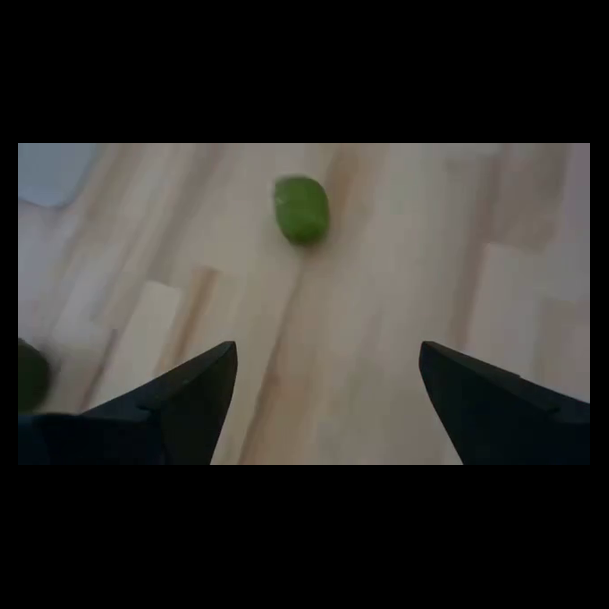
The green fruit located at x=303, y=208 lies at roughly 218 mm from the camera.
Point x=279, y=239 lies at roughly 257 mm from the camera.
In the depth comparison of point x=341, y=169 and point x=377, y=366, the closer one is point x=377, y=366.
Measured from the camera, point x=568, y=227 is 230 mm away.
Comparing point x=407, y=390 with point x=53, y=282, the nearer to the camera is point x=407, y=390.
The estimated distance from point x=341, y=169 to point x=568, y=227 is 192 mm.
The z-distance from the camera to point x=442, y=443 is 207 mm.
